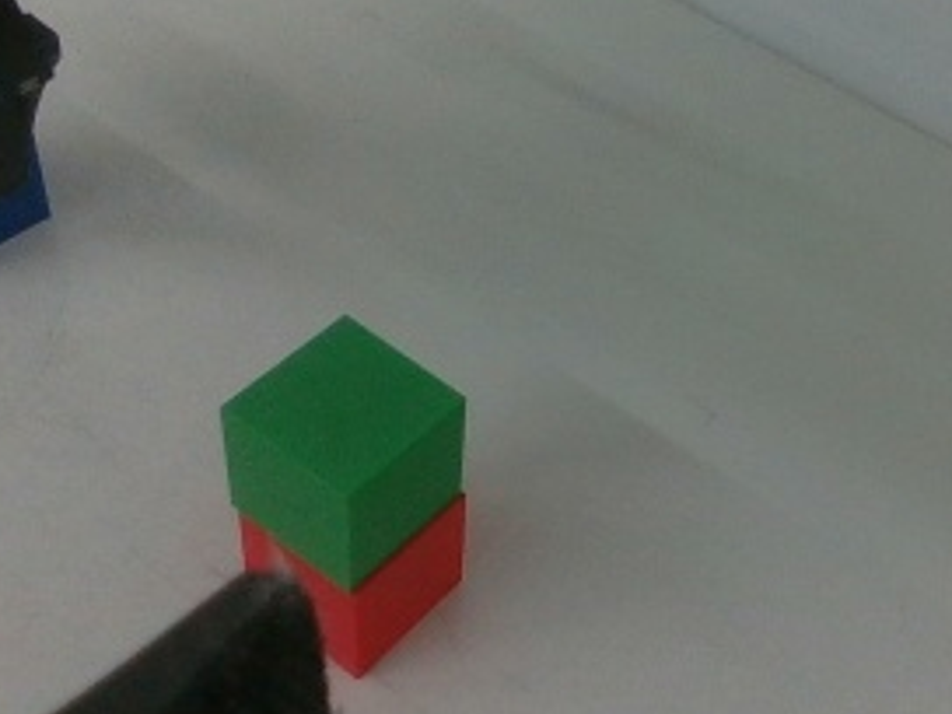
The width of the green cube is 0.071m.
